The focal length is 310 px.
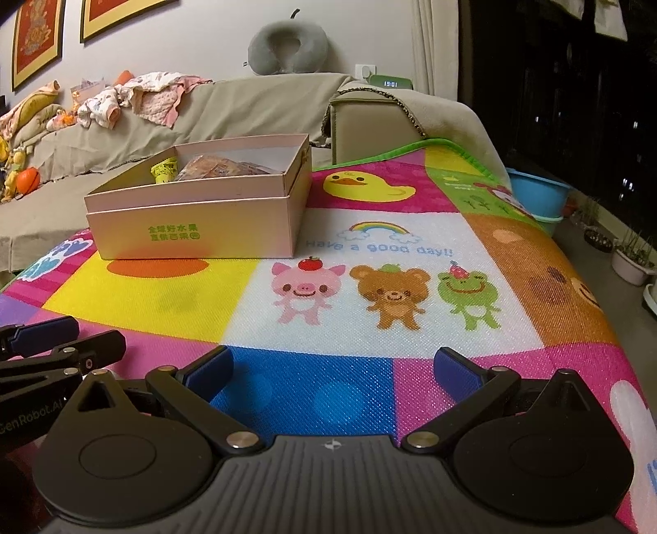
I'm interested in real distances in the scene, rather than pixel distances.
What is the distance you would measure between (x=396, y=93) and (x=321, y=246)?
0.35 metres

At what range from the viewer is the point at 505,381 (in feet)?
0.25

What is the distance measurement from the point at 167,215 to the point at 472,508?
0.25 metres

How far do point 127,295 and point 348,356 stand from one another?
174mm

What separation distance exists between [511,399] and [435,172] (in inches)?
17.81

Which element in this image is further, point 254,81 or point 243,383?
point 254,81

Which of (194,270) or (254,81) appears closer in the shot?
(194,270)

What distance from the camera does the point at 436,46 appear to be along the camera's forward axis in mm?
650

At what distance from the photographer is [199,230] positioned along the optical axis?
22.3 cm

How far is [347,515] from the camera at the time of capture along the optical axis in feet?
0.12

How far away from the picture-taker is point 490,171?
0.46m

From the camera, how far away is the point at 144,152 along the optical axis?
1024 mm

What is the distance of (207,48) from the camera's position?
0.99m

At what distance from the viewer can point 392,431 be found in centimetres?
12.1

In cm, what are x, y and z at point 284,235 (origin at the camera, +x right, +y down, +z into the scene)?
(-3.6, -3.2, 22.8)

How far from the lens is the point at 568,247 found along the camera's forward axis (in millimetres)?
1399

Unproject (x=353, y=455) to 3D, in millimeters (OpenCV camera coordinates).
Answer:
(4, 34, 51)

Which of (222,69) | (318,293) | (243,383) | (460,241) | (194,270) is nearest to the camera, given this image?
(243,383)

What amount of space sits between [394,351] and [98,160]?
5.081 feet

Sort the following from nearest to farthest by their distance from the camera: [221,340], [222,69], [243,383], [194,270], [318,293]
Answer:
[243,383], [221,340], [318,293], [194,270], [222,69]

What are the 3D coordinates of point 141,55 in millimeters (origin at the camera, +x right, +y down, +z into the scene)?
(-931, -1084, 970)

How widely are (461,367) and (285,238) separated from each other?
16.2 centimetres
